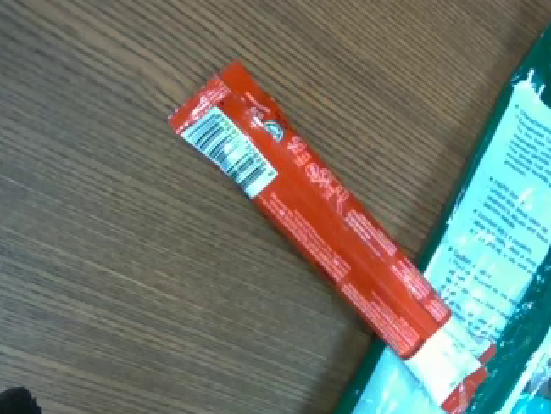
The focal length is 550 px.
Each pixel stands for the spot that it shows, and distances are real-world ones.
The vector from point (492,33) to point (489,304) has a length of 11.6 centimetres.
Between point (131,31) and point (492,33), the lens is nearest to point (131,31).
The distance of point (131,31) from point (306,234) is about 9.1 centimetres.
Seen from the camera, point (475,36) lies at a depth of 22.5 centimetres.
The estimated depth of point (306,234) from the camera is 20.2 centimetres.
